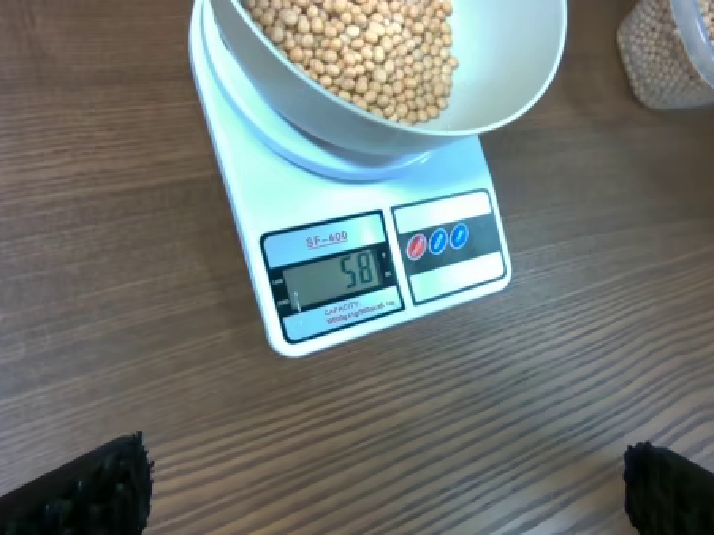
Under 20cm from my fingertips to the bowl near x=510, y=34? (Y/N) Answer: N
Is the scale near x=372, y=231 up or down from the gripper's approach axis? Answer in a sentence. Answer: For pointing at the scale near x=372, y=231, the required vertical shift in the gripper frame is down.
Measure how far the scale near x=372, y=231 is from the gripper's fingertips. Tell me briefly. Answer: About 18.7cm straight-line.
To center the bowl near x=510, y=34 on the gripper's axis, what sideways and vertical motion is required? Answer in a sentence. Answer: The alignment correction needed for the bowl near x=510, y=34 in the gripper's own frame is 5.7cm to the right and 7.3cm up.
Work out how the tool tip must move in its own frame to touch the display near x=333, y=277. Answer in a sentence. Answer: Move the gripper 3.4cm to the left, 3.9cm down and 16.6cm forward.
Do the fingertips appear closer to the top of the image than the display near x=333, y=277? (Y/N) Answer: N.
